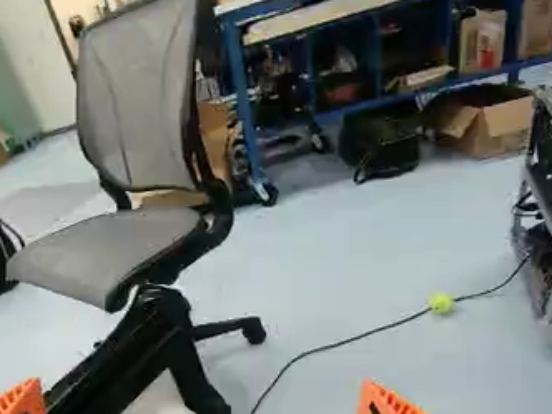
whether the spot at (27, 82) is farther from the viewer than the office chair at (125, 243)
Format: JSON Answer: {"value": true}
Work out how far the spot at (228, 353) is from the camera's viewpoint. Answer in feet. Format: JSON Answer: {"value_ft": 4.3}
In this picture, how far from the camera is the spot at (361, 142)? Answer in feet. Format: JSON Answer: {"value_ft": 8.6}
Which sits closer to the camera, the spot at (473, 4) or the spot at (15, 142), in this frame? Format: JSON Answer: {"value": "spot at (473, 4)"}
Determine whether the spot at (163, 158) is located at a distance greater than 2.2 ft from the camera. Format: JSON Answer: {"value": true}
